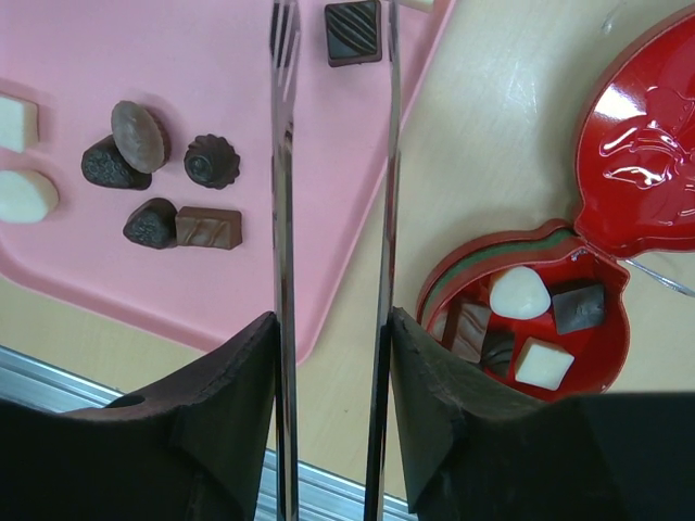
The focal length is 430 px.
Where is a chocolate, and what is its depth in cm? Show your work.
Location: (353, 22)
Endpoints: (327, 35), (380, 31)
Span in the image = √((380 - 327)² + (35 - 31)²) = 53 px
True span ≈ 2.4 cm
Depth = focal length × true span / span in the image = 430 × 2.4 / 53 = 19.5 cm
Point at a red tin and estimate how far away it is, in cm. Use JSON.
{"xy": [635, 136], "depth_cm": 19.4}
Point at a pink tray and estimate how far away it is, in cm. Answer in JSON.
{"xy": [191, 60], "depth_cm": 21.6}
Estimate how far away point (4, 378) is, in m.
0.319
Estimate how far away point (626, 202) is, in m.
0.211
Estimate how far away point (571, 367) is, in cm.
25.6
